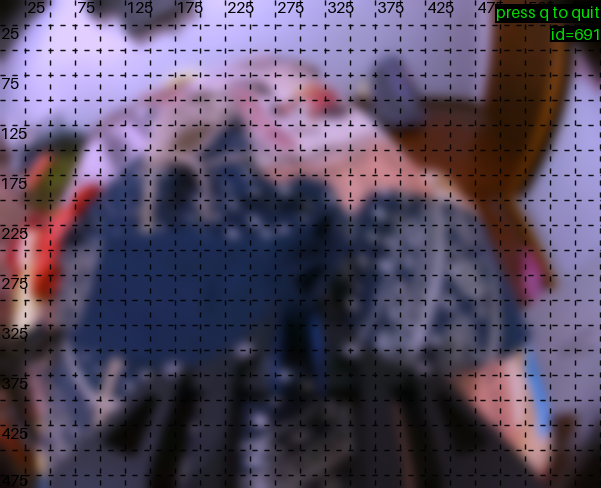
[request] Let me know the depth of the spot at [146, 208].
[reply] 217 mm
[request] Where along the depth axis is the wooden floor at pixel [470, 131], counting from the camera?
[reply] 1051 mm
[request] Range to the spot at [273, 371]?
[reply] 66 mm
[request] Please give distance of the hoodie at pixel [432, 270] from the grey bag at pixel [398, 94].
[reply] 1287 mm
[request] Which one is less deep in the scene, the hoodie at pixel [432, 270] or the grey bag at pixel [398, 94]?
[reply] the hoodie
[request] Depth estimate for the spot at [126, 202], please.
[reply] 243 mm
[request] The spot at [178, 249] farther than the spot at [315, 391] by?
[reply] 75 mm
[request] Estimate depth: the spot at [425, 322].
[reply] 128 mm
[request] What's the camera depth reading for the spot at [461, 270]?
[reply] 140 mm
